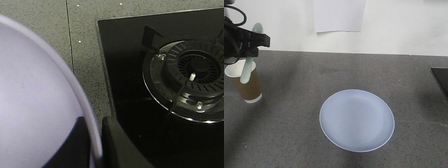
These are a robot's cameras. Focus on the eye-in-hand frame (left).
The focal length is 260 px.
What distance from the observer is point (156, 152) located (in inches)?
15.16

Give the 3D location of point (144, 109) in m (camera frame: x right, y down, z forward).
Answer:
(0.052, 0.040, 0.426)

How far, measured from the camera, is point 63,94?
0.149 metres

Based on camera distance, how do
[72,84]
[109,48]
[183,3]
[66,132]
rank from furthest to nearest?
[183,3] > [109,48] > [66,132] > [72,84]

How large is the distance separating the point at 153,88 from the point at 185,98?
0.172 feet

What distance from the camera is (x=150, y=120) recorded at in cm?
41.3

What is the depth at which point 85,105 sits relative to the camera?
0.111 meters

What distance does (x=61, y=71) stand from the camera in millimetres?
125

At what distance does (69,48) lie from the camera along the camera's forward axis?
0.501 meters

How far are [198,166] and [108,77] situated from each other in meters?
0.196

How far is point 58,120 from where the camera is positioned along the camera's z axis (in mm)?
159

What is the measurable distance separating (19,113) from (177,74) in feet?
0.997

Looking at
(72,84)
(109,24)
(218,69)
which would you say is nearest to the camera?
(72,84)

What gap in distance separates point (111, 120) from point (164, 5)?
52.2 centimetres

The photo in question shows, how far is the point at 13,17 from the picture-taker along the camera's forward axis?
21.45 inches

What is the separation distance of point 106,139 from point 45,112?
0.264ft

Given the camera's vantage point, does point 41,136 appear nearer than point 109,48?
Yes

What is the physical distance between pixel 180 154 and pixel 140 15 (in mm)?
301

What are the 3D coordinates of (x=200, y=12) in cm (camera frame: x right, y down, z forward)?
(18.8, -15.2, 56.5)

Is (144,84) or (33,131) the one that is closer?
(33,131)

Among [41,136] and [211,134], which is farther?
[211,134]

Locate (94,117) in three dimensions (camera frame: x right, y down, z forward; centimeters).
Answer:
(-0.8, 1.4, 11.2)

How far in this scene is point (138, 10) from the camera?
0.569 meters
